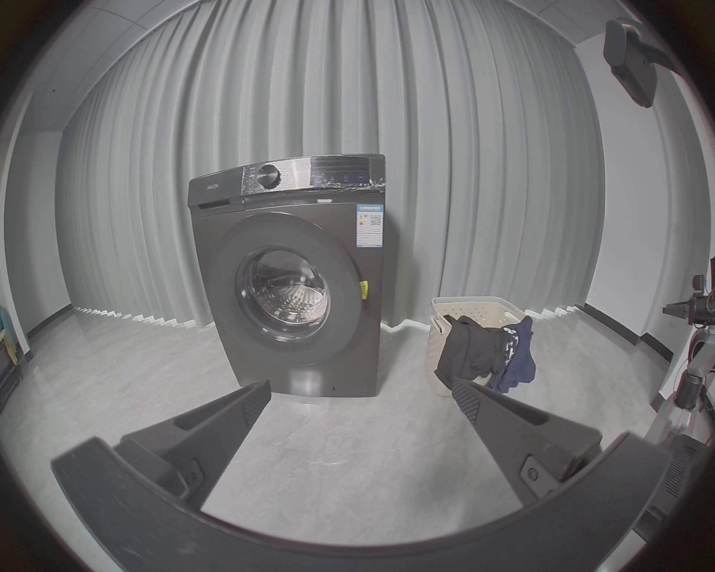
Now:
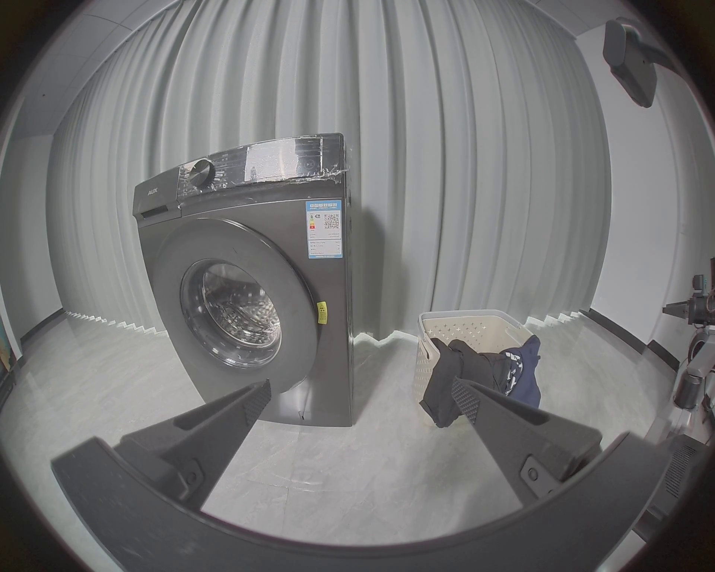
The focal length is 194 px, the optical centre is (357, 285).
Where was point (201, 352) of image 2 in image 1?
[249, 331]
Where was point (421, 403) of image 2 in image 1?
[436, 372]
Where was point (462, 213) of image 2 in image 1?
[466, 214]
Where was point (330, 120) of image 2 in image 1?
[354, 130]
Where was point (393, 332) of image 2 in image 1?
[404, 321]
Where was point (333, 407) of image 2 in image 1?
[362, 377]
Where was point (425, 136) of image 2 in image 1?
[435, 147]
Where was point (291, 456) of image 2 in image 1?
[323, 424]
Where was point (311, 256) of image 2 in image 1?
[358, 245]
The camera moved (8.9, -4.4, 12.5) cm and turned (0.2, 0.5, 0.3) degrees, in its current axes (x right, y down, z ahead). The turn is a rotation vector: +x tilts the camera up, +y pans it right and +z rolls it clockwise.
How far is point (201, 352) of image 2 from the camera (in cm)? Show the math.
Same point in image 1: (249, 331)
Lens distortion: too large to triangulate
Depth: about 44.2 cm
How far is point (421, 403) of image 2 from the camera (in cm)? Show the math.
Same point in image 1: (436, 372)
Lens distortion: too large to triangulate
Depth: about 52.1 cm
